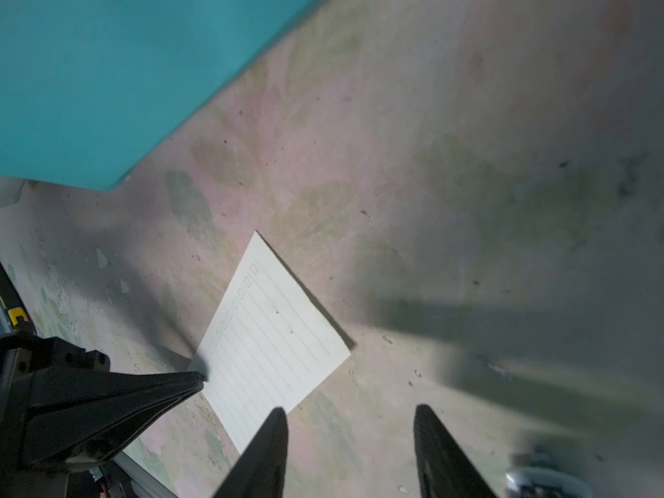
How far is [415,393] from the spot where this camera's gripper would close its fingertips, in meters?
0.034

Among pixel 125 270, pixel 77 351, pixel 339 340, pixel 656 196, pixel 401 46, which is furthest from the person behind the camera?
pixel 125 270

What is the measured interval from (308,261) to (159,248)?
0.411 feet

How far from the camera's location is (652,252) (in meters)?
0.065

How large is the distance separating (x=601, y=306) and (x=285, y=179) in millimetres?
114

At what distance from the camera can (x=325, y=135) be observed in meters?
0.107

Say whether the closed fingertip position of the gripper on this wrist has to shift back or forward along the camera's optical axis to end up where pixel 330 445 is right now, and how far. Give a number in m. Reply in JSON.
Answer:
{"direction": "forward", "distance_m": 0.052}

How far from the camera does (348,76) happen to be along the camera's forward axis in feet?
0.320

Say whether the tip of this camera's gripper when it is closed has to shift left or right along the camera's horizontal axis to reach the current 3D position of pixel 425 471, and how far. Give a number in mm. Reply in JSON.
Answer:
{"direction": "right", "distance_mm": 22}

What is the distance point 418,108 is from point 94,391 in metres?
0.199

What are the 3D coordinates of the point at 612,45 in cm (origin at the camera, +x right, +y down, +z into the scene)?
(6.4, -4.4, 6.3)

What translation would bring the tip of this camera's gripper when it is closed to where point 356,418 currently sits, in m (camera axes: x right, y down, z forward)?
(0.007, 0.022, 0.038)

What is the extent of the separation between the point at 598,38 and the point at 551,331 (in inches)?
2.78

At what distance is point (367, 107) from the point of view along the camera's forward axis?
9.6 cm

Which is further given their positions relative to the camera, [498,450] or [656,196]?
[498,450]

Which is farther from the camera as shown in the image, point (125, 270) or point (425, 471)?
point (125, 270)

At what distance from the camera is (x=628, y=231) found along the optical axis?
67 mm

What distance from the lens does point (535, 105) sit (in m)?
0.072

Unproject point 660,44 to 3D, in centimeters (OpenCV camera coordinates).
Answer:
(7.1, -4.1, 5.9)

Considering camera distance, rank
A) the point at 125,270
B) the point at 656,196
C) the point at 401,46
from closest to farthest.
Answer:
the point at 656,196
the point at 401,46
the point at 125,270

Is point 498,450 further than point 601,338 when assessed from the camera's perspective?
Yes

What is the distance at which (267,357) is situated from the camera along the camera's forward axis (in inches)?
6.17

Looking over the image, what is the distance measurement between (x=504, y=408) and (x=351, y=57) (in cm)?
12.3

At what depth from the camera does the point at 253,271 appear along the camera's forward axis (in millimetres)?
147

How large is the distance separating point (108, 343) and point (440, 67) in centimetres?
36.1

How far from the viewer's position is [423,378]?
0.107 m

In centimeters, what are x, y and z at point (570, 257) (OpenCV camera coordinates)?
(6.6, 0.2, 7.5)
